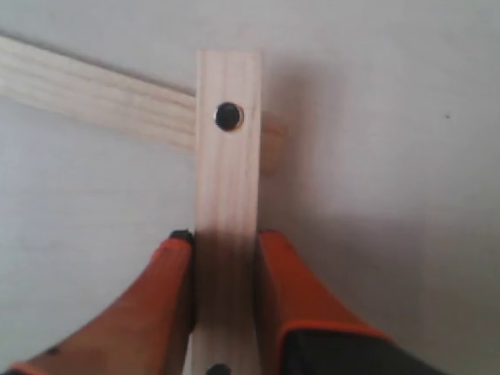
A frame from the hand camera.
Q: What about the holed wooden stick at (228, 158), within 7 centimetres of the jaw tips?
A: yes
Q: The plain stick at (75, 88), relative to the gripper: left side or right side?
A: Going by the photo, left.
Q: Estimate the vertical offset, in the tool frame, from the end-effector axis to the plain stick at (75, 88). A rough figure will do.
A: Move 4 centimetres up.
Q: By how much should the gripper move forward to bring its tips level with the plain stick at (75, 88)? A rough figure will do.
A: 3 centimetres.
